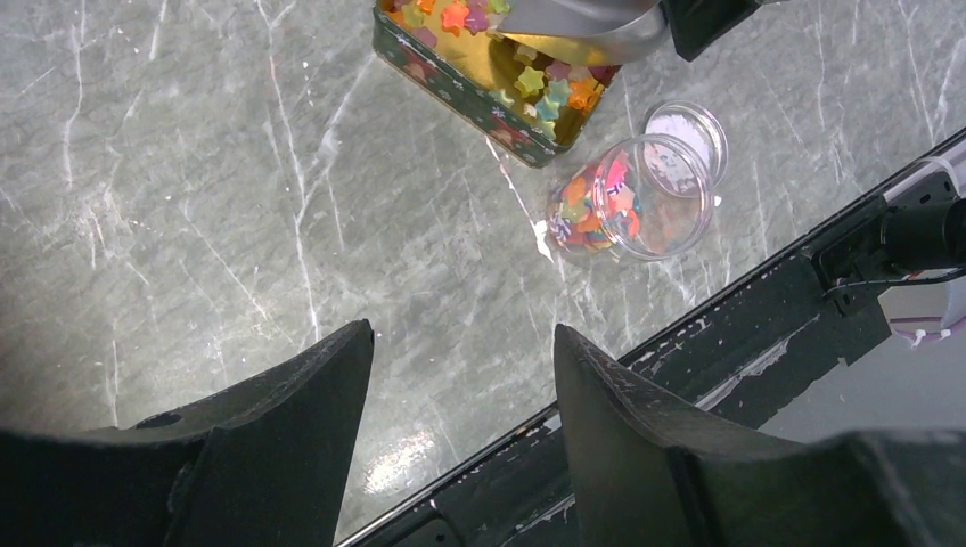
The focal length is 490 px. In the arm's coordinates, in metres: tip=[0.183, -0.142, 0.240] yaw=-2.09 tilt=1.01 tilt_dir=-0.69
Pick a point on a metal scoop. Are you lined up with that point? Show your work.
Metal scoop: pixel (591, 33)
Spot straight below the gripper: (394, 329)
Offset right in the image ~ 0.110 m
Offset up in the image ~ 0.191 m
Image right, in the arm's axes = (cos(yaw), sin(yaw)) = (cos(-2.09), sin(-2.09)) = (-0.496, -0.868)
Image up, in the arm's axes = (-sin(yaw), cos(yaw)) = (0.868, -0.496)
Move = offset right * image right + offset up * image up = 0.110 * (-0.496, -0.868) + 0.191 * (0.868, -0.496) = (0.111, -0.190) m
Target = tip + move = (0.183, -0.142) + (0.111, -0.190) = (0.294, -0.332) m
Length of the move = sqrt(0.111**2 + (-0.190)**2) = 0.220 m
Lined up (within 0.02 m)? 0.220 >= 0.02, so no
